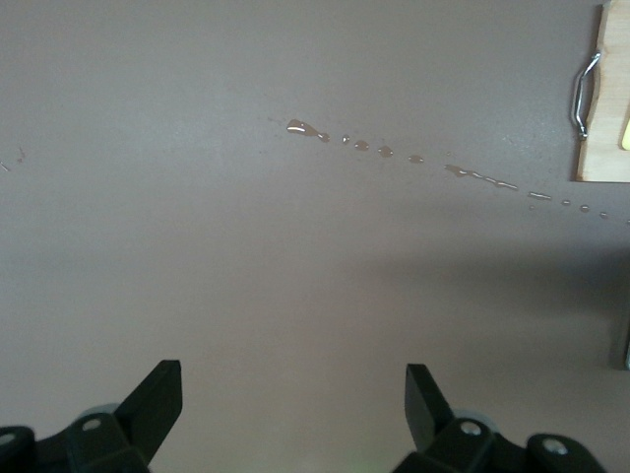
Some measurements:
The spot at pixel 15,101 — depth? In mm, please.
About 583 mm
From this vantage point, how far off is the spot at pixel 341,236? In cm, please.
About 60 cm
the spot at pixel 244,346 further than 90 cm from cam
No
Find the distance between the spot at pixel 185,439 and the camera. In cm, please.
About 68 cm
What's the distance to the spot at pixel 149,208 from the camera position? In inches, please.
About 24 in
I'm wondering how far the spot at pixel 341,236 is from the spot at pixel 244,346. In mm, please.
About 249 mm
